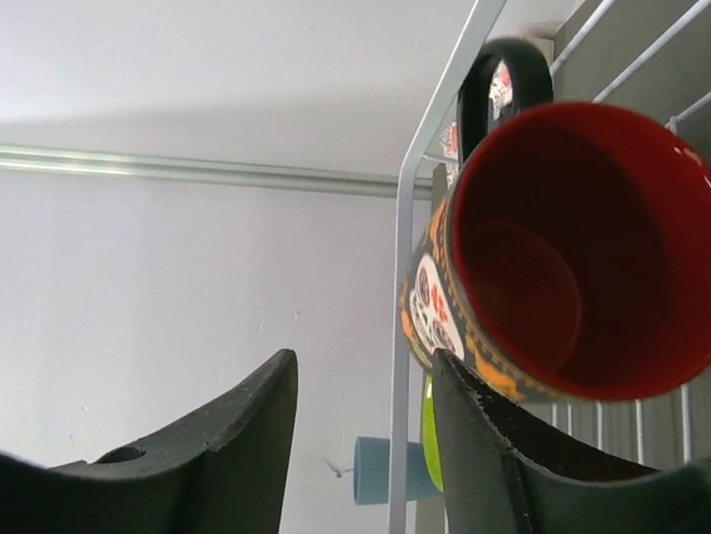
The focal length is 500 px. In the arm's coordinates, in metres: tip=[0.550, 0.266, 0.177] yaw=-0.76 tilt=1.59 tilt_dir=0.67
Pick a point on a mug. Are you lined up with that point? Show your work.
Mug: pixel (576, 267)
Spot straight below the gripper: (518, 372)
Gap right in the image ~ -0.004 m
Gap up in the image ~ 0.065 m
Image right, in the arm's axes = (cos(yaw), sin(yaw)) = (cos(-0.76), sin(-0.76)) = (0.725, -0.689)
Image up, in the arm's axes = (-sin(yaw), cos(yaw)) = (0.689, 0.725)
Move = gap right * image right + gap up * image up = -0.004 * (0.725, -0.689) + 0.065 * (0.689, 0.725) = (0.042, 0.050) m
Goal = tip + move = (0.550, 0.266) + (0.042, 0.050) = (0.592, 0.316) m
Length of the move = sqrt(0.042**2 + 0.050**2) = 0.065 m
Lined up (within 0.02 m)? 0.065 >= 0.02, so no
